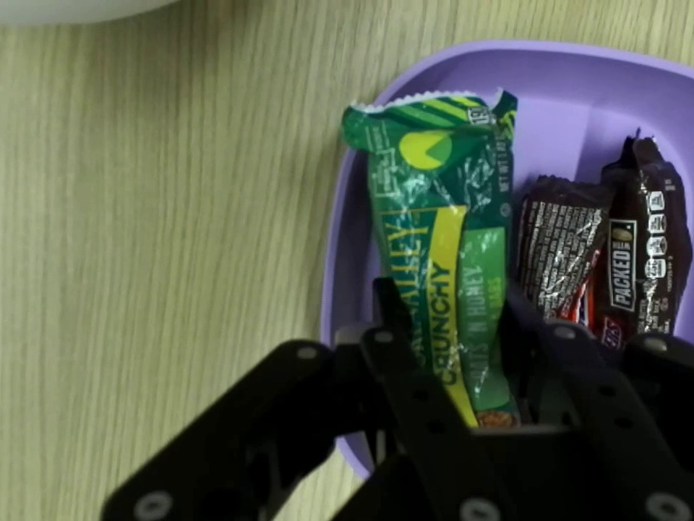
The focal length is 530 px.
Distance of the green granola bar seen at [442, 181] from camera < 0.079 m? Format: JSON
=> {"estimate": false}
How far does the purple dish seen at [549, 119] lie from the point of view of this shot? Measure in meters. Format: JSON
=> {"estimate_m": 0.222}
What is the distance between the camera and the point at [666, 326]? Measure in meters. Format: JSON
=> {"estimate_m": 0.205}
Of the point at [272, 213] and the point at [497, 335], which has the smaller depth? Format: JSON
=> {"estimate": "point at [497, 335]"}
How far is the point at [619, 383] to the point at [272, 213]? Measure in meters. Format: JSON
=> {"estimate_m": 0.146}
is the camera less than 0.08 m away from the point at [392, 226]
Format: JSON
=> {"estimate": false}
